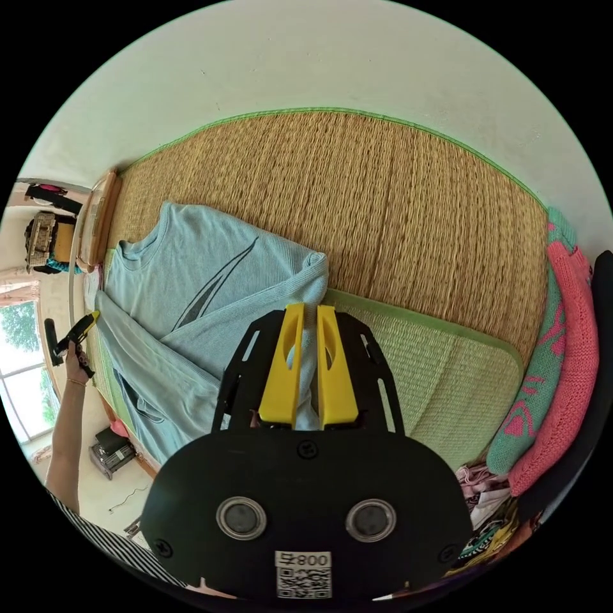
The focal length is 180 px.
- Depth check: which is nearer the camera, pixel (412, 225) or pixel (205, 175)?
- Pixel (412, 225).
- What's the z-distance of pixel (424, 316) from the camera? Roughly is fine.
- 8 inches.
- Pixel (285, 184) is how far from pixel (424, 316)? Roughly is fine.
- 11 inches.
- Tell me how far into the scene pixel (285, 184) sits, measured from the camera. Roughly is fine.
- 9 inches.
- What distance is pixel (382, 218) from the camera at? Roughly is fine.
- 8 inches.
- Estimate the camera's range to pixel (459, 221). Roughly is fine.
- 7 inches.
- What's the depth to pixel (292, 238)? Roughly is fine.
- 9 inches.
